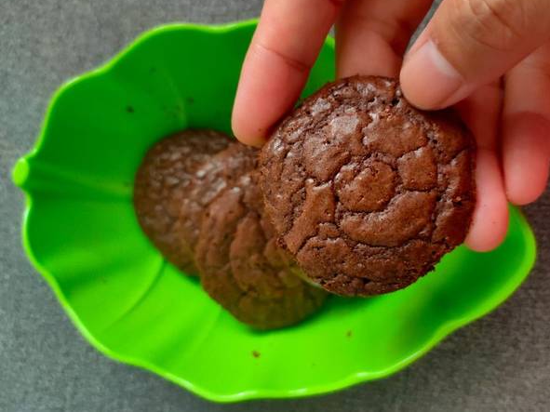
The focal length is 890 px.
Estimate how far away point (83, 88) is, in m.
0.316
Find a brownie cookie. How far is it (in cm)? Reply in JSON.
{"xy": [368, 186], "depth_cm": 24.6}
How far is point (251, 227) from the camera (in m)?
0.310
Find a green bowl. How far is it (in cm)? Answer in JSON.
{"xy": [177, 303], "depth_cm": 33.6}
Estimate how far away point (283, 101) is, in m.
0.277
